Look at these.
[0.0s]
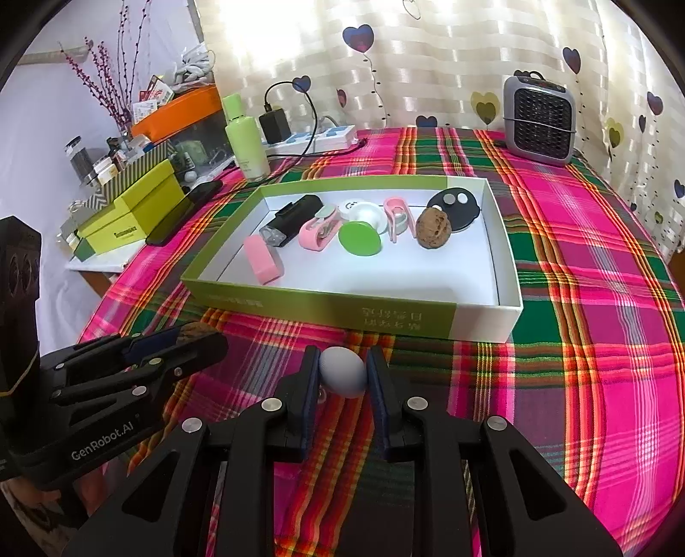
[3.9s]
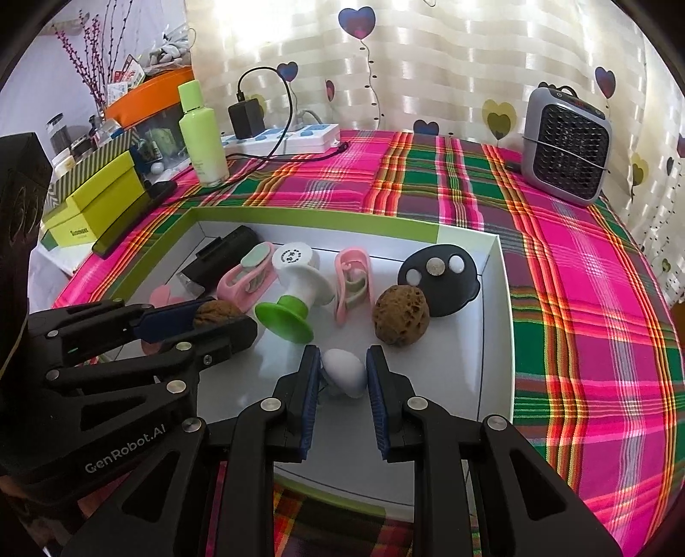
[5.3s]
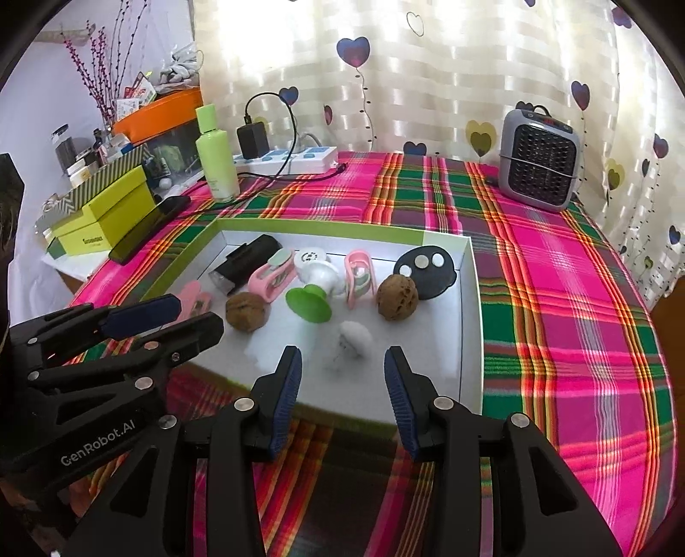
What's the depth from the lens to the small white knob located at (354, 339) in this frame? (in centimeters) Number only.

14.9

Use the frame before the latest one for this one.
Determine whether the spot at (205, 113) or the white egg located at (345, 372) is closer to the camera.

white egg located at (345, 372)

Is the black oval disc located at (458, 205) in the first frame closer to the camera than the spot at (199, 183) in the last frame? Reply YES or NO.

YES

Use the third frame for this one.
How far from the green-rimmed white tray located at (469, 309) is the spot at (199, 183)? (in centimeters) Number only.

54.4

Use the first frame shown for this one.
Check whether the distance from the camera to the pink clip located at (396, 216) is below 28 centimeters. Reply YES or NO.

YES

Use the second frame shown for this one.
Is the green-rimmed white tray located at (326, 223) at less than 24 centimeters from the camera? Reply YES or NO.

YES

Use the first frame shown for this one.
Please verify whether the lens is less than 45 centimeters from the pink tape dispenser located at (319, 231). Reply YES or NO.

YES

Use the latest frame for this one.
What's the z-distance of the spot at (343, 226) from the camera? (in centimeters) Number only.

20.9

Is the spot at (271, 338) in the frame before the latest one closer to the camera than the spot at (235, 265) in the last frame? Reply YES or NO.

YES

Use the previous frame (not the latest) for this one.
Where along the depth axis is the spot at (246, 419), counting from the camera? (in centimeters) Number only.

6.9

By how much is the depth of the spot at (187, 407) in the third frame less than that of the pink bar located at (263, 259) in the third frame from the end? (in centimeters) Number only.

5.7

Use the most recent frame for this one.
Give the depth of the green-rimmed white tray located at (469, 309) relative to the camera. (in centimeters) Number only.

15.8

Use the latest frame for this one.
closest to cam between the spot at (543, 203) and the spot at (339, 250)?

spot at (339, 250)

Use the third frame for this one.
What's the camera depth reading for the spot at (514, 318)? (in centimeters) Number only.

16.7

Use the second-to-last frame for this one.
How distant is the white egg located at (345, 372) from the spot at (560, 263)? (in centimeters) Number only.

19.2

